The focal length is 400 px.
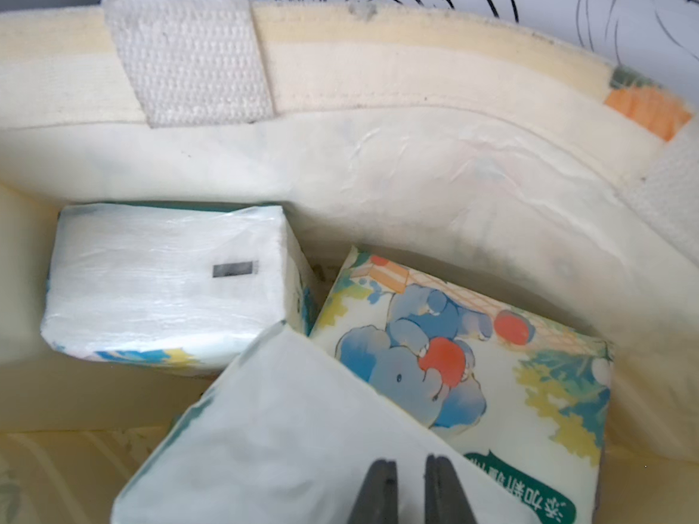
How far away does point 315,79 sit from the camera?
0.414 ft

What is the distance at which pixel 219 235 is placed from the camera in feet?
0.557

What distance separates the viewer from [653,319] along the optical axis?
132mm

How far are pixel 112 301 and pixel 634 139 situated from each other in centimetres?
18.4

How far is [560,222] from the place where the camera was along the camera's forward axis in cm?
14.4

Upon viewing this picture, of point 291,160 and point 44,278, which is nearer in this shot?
point 291,160

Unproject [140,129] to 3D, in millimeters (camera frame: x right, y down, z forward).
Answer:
(-66, -40, 140)

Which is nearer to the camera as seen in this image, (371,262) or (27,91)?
(27,91)

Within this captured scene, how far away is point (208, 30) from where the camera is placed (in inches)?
4.55

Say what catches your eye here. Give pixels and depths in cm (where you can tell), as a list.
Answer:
- white tissue pack (282,464)
- tissues (169,277): 16.6 cm

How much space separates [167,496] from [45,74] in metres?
0.111

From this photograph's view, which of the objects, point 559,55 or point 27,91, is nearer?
point 559,55

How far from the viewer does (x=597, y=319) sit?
0.164 metres

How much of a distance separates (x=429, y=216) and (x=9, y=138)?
0.150 metres

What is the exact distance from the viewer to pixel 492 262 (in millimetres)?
197

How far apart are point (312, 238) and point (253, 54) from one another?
0.093 metres

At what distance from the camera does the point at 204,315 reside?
160 mm

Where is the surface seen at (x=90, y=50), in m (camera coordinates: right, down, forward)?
(-0.070, -0.054, 0.121)
